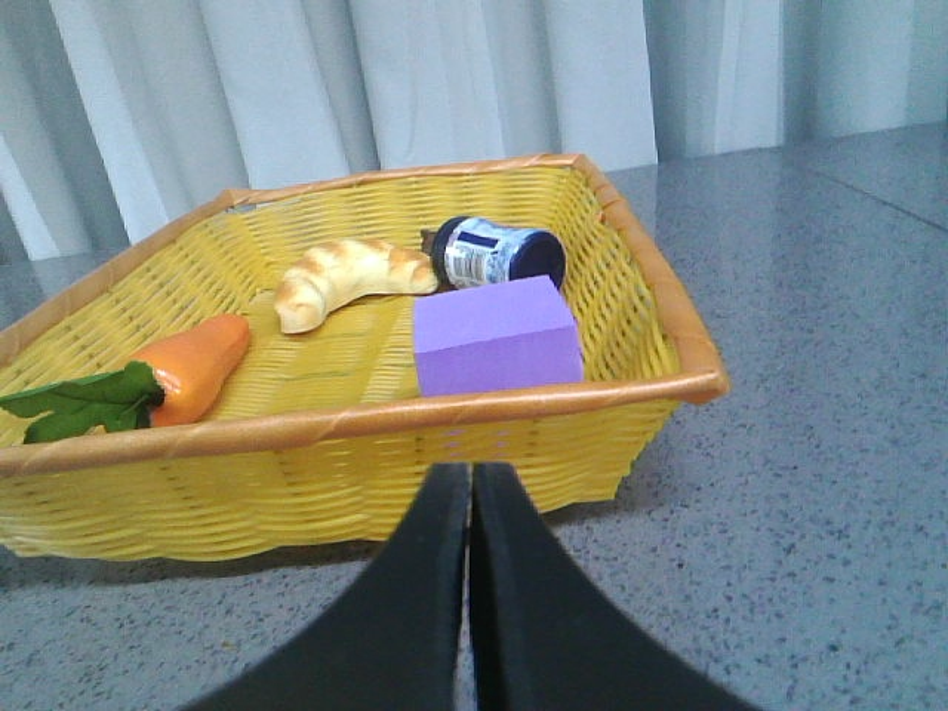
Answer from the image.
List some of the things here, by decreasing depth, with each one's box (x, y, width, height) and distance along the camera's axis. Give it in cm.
- croissant: [274, 238, 164, 95], 46.6 cm
- dark blue can: [422, 216, 144, 73], 44.7 cm
- orange carrot: [130, 314, 120, 113], 35.2 cm
- purple box: [413, 276, 171, 119], 26.2 cm
- yellow basket: [0, 156, 729, 404], 21.3 cm

